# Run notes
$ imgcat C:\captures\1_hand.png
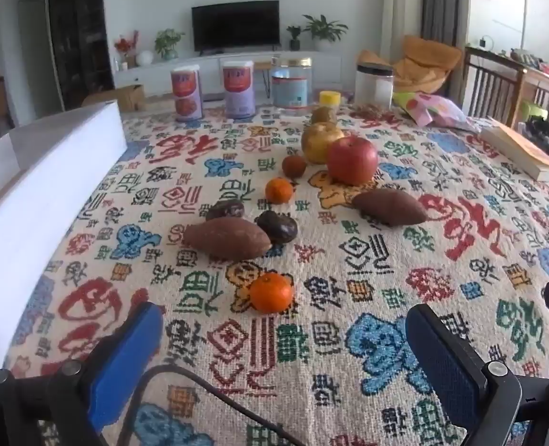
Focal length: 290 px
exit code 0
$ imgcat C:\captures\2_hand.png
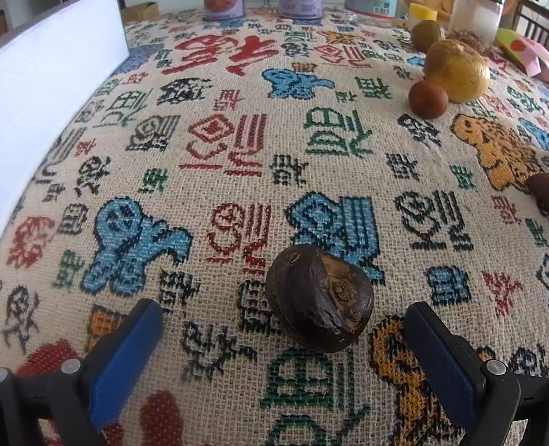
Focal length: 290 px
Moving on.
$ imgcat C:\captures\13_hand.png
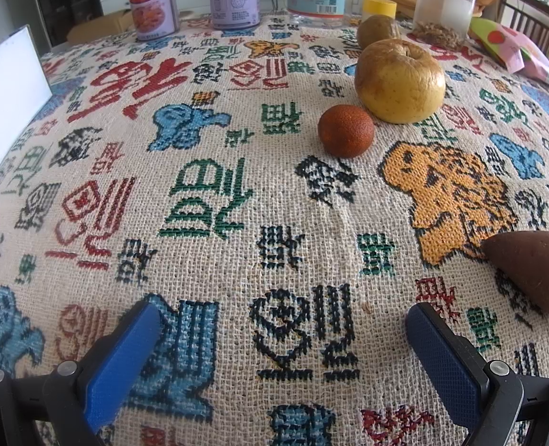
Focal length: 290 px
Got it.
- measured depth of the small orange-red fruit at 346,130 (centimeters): 14.9
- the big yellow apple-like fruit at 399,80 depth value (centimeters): 15.1
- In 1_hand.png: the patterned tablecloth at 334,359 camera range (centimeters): 19.6
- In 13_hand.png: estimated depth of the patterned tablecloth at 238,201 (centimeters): 14.8
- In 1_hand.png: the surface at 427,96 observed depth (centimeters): 57.3
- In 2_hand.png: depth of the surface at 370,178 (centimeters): 15.7
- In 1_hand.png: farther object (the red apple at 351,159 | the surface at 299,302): red apple at 351,159
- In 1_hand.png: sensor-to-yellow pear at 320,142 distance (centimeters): 39.4
